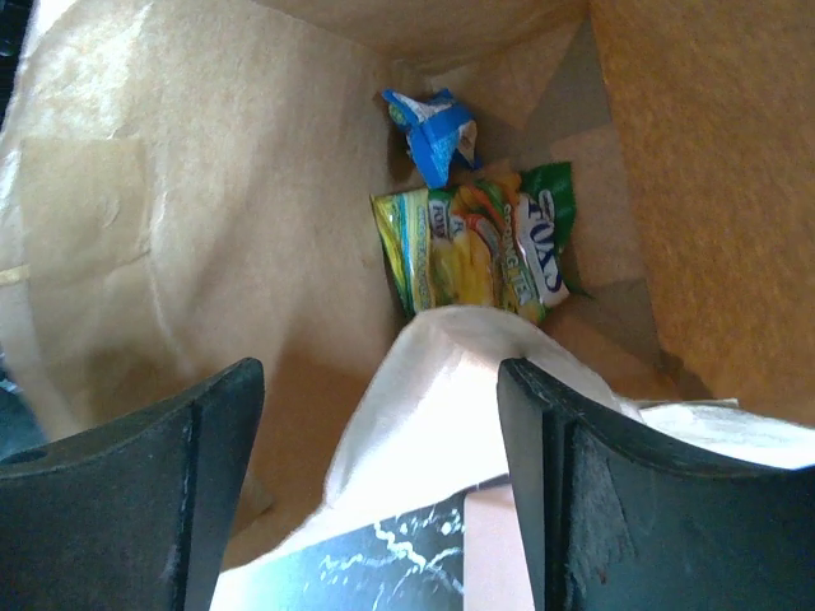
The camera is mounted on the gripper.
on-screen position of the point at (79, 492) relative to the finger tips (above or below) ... below
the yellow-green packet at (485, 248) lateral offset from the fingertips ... right: 0.06 m
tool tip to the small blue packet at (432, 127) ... 0.20 m
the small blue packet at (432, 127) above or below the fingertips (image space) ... above
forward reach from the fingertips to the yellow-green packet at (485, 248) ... 0.16 m
